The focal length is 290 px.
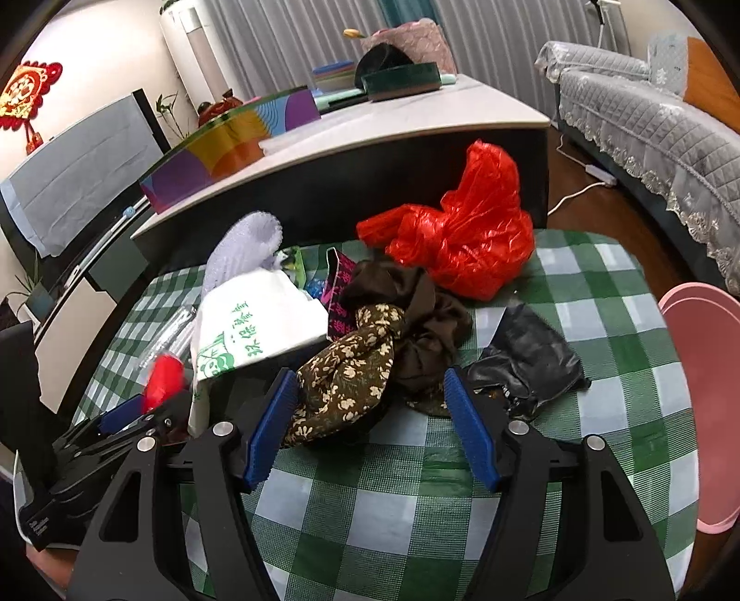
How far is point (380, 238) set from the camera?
22.3 cm

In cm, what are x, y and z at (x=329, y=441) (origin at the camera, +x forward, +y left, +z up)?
(14.9, 2.4, -7.9)

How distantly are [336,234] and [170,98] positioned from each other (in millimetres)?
2044

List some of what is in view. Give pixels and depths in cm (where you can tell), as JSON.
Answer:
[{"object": "black crumpled scrap", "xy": [527, 365], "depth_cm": 12.5}, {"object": "larger translucent red bag", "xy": [467, 236], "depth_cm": 16.3}, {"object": "pink basin", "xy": [703, 351]}]

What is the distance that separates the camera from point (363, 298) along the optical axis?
5.85 inches

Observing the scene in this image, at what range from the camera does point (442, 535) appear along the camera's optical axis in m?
0.097

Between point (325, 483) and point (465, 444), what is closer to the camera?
point (465, 444)

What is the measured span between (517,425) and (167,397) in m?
0.211

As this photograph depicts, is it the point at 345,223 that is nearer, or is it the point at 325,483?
the point at 325,483

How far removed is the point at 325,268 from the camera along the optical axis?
265 mm

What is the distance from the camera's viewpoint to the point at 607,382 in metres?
0.115

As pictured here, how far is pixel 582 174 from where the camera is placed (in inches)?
32.52

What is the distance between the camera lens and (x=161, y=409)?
137 mm

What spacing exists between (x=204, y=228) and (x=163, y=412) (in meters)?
0.245

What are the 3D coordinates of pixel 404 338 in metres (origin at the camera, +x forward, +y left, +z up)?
(0.137, -0.017, -0.017)

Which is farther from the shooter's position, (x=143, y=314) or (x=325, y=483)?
(x=143, y=314)

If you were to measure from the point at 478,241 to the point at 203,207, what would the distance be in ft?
0.972

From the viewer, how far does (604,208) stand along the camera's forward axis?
2.154 ft
